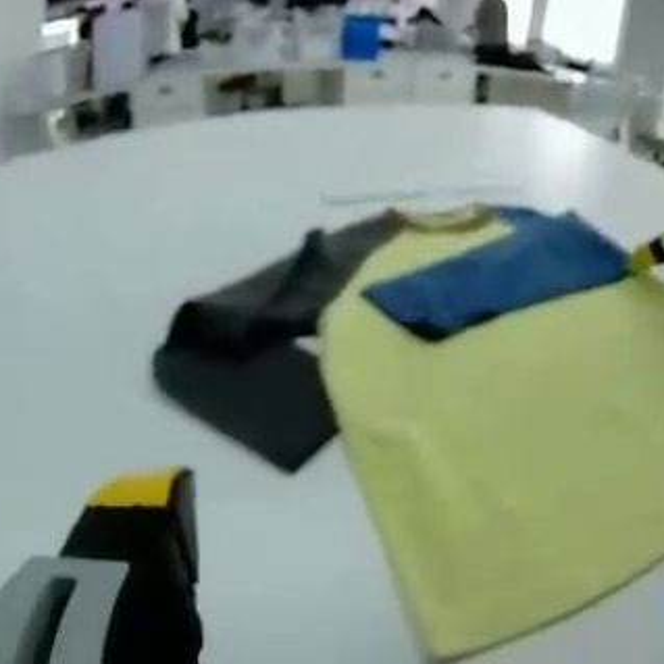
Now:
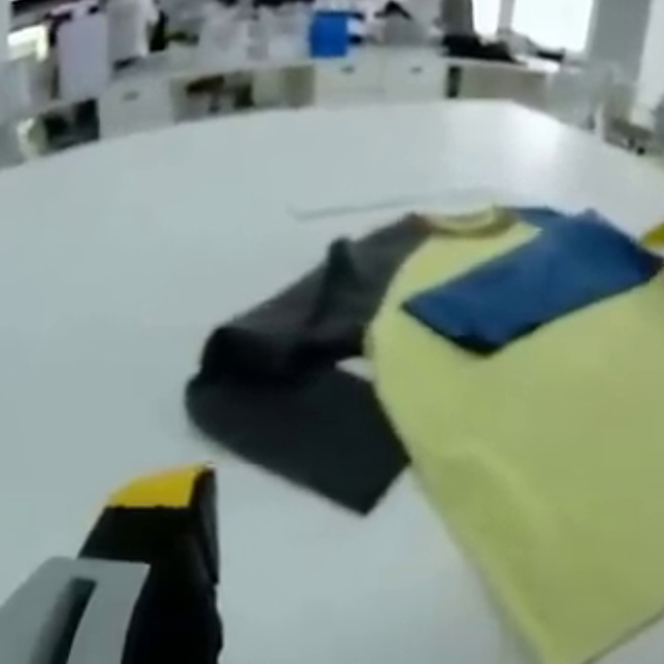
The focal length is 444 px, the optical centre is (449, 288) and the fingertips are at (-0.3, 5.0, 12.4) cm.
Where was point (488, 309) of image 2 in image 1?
[445, 299]
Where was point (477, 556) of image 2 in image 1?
[386, 528]
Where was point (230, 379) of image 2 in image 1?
[192, 348]
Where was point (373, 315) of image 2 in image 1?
[332, 299]
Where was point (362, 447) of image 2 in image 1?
[299, 415]
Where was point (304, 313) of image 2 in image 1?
[269, 293]
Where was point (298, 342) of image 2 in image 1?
[257, 319]
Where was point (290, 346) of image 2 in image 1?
[249, 322]
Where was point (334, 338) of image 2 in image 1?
[291, 317]
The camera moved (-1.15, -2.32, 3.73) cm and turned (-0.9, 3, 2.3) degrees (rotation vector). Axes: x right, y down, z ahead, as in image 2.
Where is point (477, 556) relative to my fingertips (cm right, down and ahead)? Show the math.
In image 1: (386, 528)
Lens distortion: too large to triangulate
Estimated depth ~ 19.7 cm
Right of the camera ~ 1.5 cm
Down from the camera ~ 13.8 cm
From the fingertips = (right, down, depth) - fingertips = (1.5, 13.8, 19.7) - (-0.3, 5.0, 12.4) = (1.8, 8.8, 7.3) cm
Between the fingers? no
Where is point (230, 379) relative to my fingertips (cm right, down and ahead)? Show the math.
In image 1: (192, 348)
Lens distortion: too large to triangulate
Estimated depth ~ 26.5 cm
Right of the camera ~ -14.6 cm
Down from the camera ~ 6.1 cm
From the fingertips = (right, down, depth) - fingertips = (-14.6, 6.1, 26.5) - (-0.3, 5.0, 12.4) = (-14.3, 1.1, 14.1) cm
Between the fingers? no
